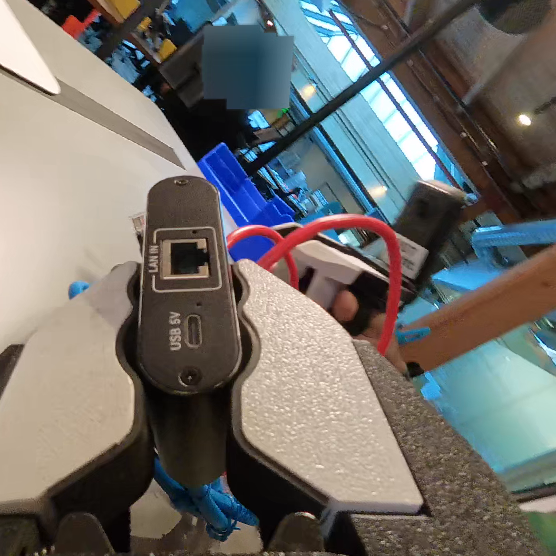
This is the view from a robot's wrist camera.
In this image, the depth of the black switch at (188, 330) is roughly 9.2 centimeters.
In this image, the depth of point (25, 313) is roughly 17.7 centimeters.
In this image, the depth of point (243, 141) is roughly 253.4 centimeters.
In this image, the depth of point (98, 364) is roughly 8.1 centimeters.
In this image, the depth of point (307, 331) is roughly 9.9 centimeters.
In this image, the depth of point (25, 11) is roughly 44.1 centimeters.
